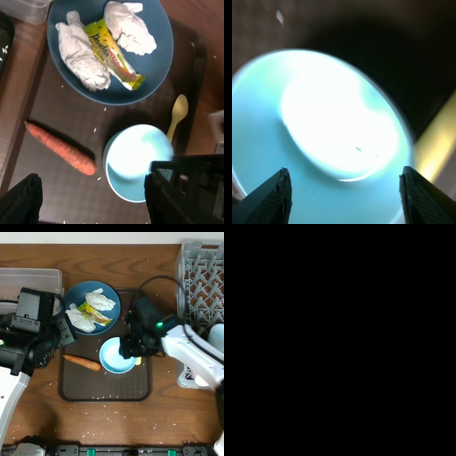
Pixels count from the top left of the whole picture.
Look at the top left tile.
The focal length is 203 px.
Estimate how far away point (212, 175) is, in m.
0.210
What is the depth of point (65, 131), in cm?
32.4
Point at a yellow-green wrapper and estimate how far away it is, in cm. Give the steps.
Position in the image: (113, 53)
Edges: (89, 24), (136, 89)
Size in pixels = √((136 − 89)² + (89 − 24)²) = 80 px
Real size ≈ 12.6 cm
Depth = focal length × real size ÷ size in pixels = 203 × 12.6 ÷ 80 = 32.0 cm
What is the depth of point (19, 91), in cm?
30.8
